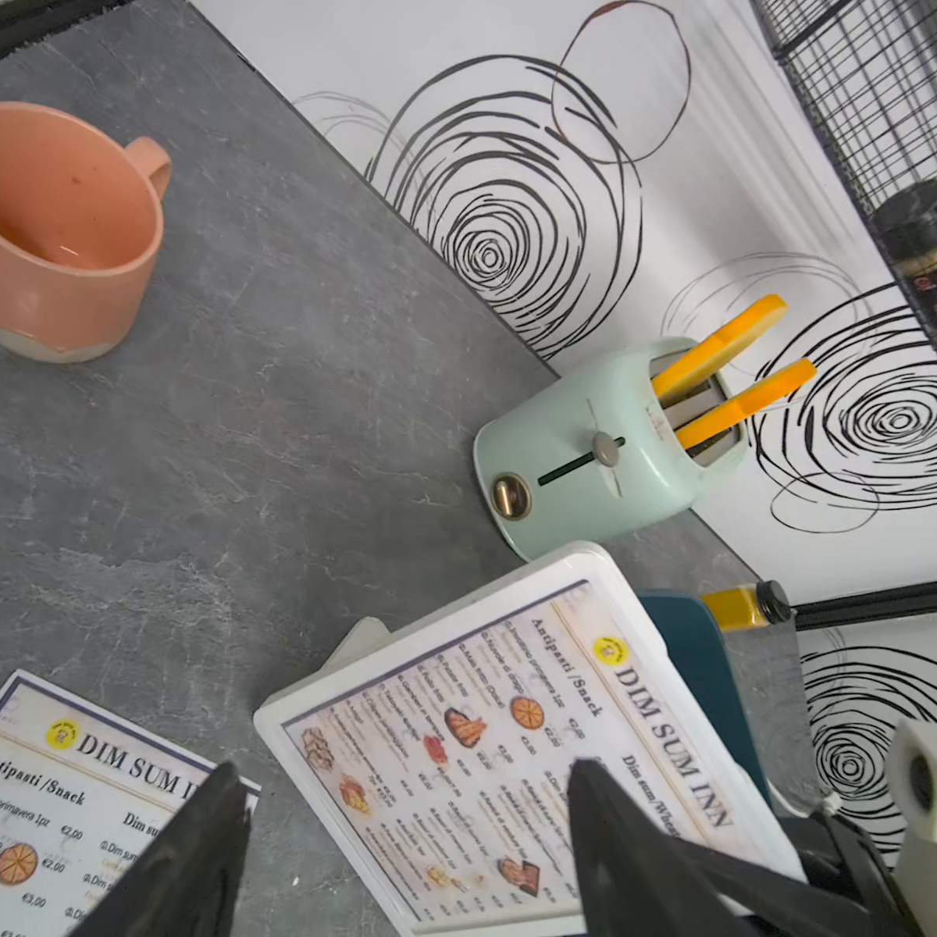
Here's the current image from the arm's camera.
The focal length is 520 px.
in-plane offset from the tool axis to the orange mug (centimetres): 19.9 left / 7.6 up
TCP lateral offset to the translucent white menu holder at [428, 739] (centimetres): 1.1 right
depth of the translucent white menu holder (centimetres): 24.7
